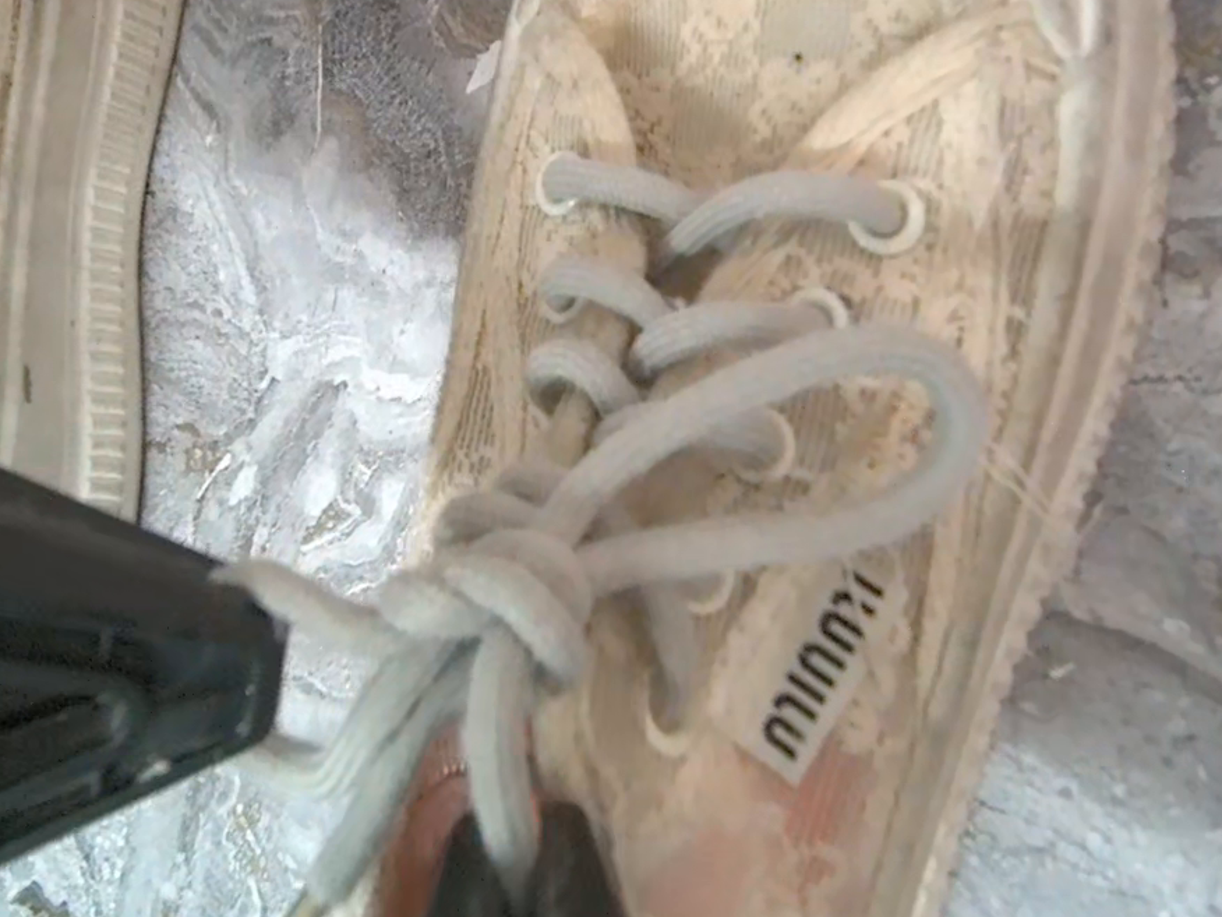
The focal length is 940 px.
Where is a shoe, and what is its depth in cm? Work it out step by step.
Location: (818, 205)
Edges: (457, 295), (1083, 494)
Apparent span = √((1083 − 457)² + (494 − 295)²) = 657 px
Real span ≈ 8.0 cm
Depth = focal length × real span / apparent span = 940 × 8.0 / 657 = 11.4 cm
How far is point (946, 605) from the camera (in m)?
0.106
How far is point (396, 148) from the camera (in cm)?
22.1
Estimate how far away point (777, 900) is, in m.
0.102
